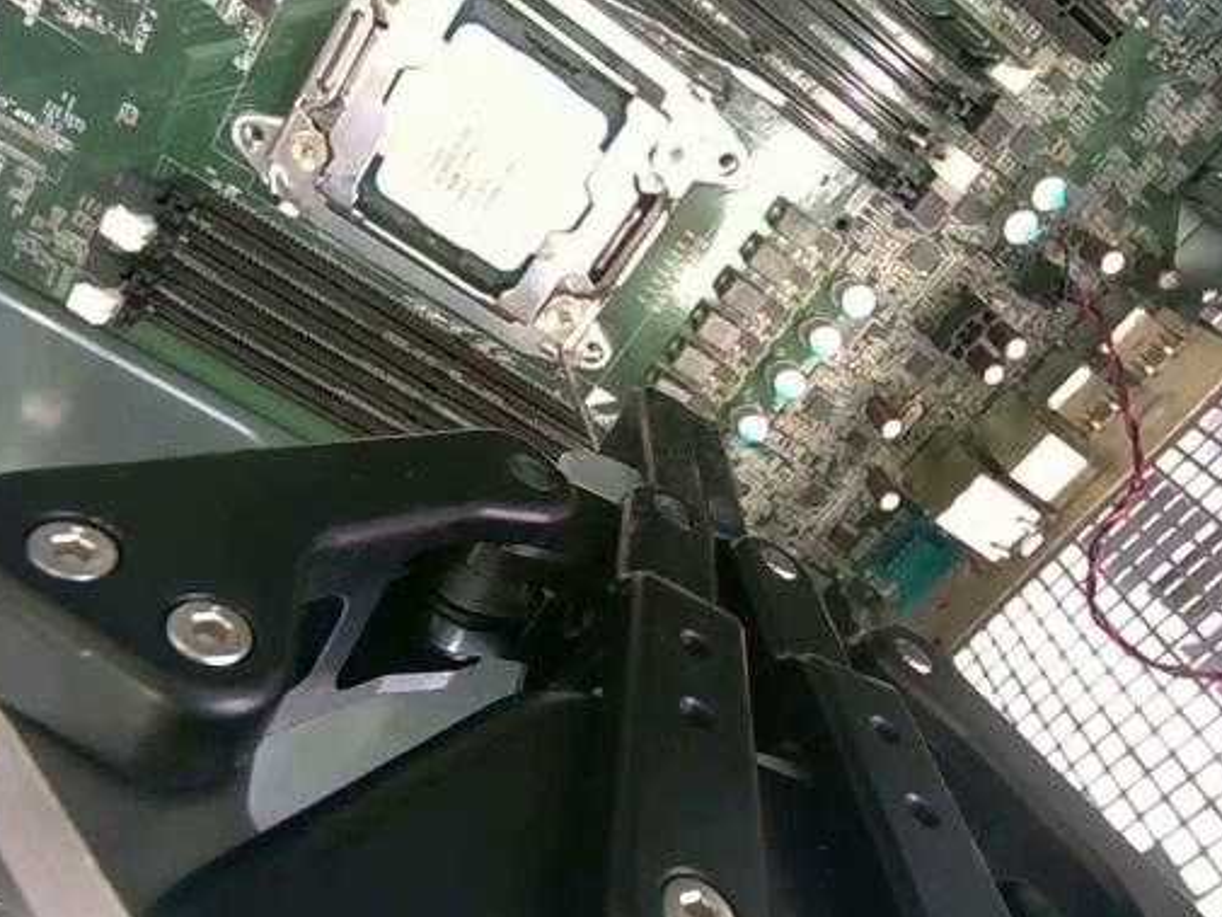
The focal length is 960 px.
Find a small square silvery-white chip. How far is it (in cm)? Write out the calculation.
Position in the image: (492, 148)
Opposite edges: (394, 86), (583, 212)
Size in the image = √((583 − 394)² + (212 − 86)²) = 227 px
Actual size ≈ 5.0 cm
Depth = focal length × actual size / size in the image = 960 × 5.0 / 227 = 21.1 cm
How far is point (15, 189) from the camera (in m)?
0.225
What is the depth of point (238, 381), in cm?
24.8
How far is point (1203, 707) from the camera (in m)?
0.185
